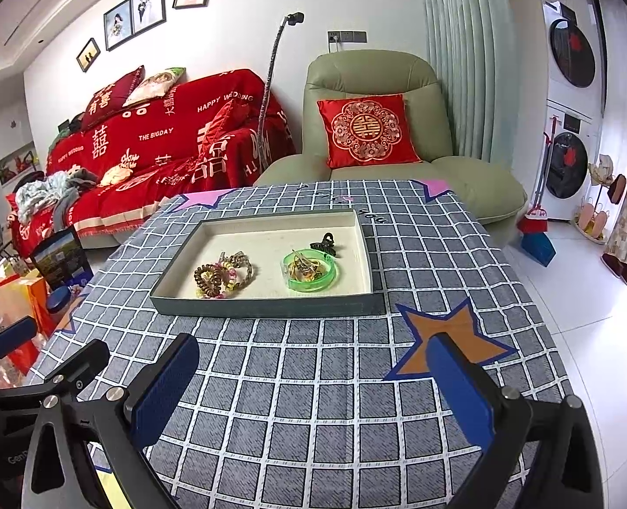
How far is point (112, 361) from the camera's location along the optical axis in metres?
0.260

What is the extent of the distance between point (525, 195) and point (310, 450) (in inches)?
38.96

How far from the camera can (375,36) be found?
1332 millimetres

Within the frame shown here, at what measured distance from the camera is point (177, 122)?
147.3 centimetres

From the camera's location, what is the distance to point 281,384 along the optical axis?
0.243 m

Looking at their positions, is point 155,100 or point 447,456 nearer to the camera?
point 447,456

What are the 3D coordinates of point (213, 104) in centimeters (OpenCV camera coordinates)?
(-63.2, -95.4, 143.1)

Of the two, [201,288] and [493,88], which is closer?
[201,288]

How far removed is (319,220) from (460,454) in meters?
0.403

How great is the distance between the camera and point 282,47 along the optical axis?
1.410 metres

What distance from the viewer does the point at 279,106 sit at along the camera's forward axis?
155.4 cm

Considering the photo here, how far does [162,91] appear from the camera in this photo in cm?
136.6

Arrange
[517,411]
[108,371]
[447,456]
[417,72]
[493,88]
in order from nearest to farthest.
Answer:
[517,411], [447,456], [108,371], [493,88], [417,72]

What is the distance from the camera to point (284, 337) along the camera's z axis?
29.0 centimetres

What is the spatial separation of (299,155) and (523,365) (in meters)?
1.050

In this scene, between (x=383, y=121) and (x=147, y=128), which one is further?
(x=147, y=128)

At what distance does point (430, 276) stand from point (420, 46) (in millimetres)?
1830

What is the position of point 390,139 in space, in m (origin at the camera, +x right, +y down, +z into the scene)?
(0.331, -0.496, 1.057)

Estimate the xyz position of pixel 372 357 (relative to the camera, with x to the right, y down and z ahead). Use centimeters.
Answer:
(6.1, 10.6, 25.8)

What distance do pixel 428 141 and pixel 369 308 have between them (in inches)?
45.25

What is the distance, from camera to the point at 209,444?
18.9cm

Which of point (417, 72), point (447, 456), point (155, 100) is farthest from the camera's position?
point (155, 100)

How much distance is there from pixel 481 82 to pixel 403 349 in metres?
1.247
